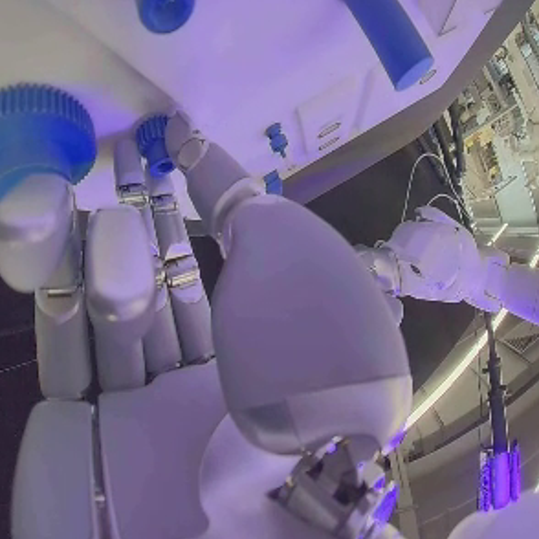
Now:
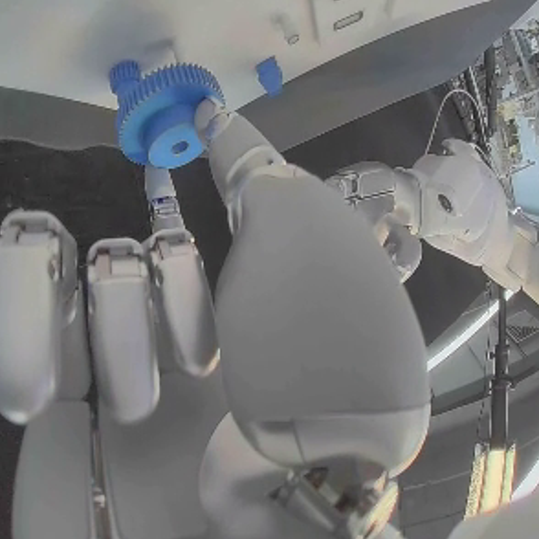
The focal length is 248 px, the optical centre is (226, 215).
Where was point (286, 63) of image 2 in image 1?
[284, 171]
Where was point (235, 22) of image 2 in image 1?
[253, 161]
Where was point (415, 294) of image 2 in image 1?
[410, 330]
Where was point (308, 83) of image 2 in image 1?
[299, 177]
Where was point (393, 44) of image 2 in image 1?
[363, 138]
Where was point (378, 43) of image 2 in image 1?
[352, 141]
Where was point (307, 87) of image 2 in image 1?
[298, 179]
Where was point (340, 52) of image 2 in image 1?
[323, 155]
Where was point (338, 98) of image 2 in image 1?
[322, 178]
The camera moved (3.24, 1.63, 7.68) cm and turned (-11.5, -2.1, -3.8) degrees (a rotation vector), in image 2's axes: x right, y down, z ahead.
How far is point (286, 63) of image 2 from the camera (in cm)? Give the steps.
Same point in image 1: (284, 171)
Lens distortion: too large to triangulate
Estimated depth ≈ 21.5 cm
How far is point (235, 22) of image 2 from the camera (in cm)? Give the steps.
Same point in image 1: (253, 161)
Lens distortion: too large to triangulate
Estimated depth ≈ 14.4 cm
